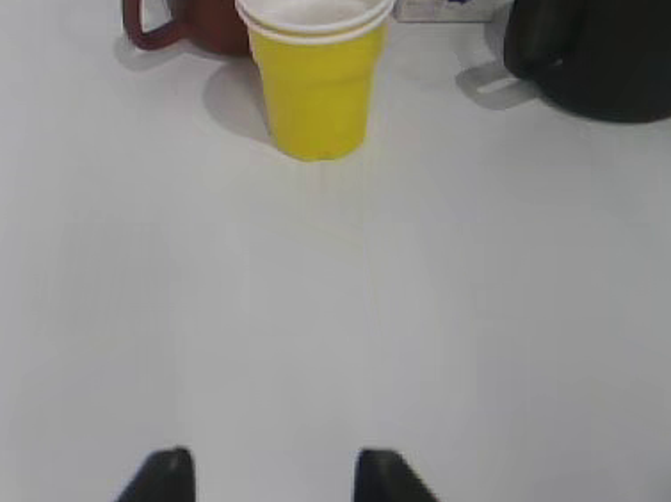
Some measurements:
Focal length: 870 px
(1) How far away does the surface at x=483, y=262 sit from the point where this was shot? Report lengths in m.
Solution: It's 0.381 metres away.
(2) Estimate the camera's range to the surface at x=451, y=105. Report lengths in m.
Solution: Looks like 0.457 metres.
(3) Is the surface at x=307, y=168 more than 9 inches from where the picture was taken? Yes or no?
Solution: Yes.
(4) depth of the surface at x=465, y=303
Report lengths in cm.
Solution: Around 36.5 centimetres.
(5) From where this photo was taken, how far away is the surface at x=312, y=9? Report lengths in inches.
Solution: Close to 16.5 inches.
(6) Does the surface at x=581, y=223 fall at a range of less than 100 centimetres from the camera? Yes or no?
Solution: Yes.
